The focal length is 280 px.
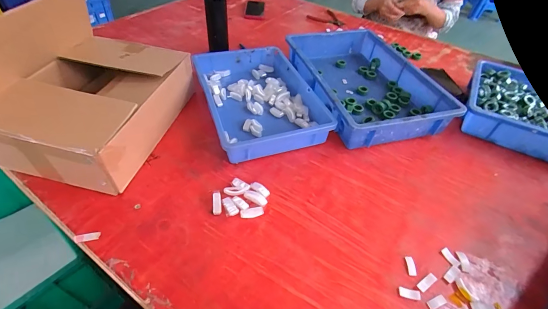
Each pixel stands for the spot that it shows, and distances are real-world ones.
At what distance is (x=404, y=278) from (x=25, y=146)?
2.047ft

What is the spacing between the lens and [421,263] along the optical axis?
17.81 inches

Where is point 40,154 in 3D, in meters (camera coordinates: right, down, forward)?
(-0.372, 0.000, 0.450)

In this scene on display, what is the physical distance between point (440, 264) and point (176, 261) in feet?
1.362

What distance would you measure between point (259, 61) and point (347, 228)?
54.0cm

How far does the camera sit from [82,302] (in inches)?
30.44

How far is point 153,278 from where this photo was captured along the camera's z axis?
415 mm

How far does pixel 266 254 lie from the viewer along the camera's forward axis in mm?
450

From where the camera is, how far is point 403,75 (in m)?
0.787

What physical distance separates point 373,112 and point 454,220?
12.21 inches

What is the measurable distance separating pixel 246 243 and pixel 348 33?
747mm

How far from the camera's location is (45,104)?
1.649 ft

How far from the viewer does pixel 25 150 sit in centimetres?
45.5

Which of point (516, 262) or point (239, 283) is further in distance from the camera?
point (516, 262)

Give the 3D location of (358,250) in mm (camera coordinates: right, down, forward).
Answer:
(138, 157, 466)

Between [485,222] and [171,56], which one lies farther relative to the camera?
[171,56]

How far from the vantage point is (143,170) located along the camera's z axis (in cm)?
54.5

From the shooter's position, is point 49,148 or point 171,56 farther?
point 171,56

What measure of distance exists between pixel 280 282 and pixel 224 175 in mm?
224

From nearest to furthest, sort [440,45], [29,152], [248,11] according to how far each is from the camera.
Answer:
1. [29,152]
2. [440,45]
3. [248,11]

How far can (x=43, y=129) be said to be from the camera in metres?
0.474

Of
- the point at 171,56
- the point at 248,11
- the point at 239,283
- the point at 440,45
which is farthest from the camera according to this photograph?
the point at 248,11

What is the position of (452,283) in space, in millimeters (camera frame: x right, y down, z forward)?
(270, 195, 429)
